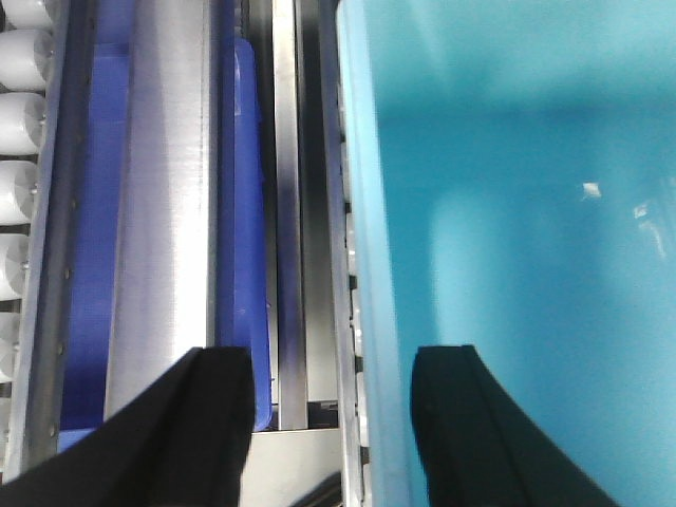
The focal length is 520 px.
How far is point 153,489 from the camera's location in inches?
2.96

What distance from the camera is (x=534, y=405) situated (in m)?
0.198

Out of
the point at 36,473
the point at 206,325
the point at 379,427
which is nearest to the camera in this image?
the point at 36,473

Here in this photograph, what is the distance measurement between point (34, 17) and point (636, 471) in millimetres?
319

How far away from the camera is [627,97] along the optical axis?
216 mm

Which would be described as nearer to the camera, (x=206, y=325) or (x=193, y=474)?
(x=193, y=474)

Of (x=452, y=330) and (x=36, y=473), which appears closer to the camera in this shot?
(x=36, y=473)

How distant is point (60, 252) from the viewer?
235mm

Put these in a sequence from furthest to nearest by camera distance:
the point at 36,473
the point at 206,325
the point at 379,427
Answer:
the point at 206,325 → the point at 379,427 → the point at 36,473

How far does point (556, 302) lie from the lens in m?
0.205

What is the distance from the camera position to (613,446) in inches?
7.67

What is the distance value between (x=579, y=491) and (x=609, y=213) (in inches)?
6.59

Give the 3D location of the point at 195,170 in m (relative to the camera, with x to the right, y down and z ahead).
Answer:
(-0.053, -0.025, 0.218)

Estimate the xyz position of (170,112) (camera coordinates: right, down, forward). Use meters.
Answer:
(-0.065, -0.051, 0.225)

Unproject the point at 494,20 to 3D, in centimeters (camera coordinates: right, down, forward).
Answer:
(6.3, -7.8, 19.5)

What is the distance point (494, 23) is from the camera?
0.197m

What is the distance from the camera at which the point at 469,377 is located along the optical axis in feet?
0.314

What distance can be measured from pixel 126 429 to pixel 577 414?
0.575 ft

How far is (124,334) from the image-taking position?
0.204 metres

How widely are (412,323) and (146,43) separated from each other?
16.7 centimetres

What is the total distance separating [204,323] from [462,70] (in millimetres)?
151

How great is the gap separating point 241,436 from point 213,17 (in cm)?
19.3
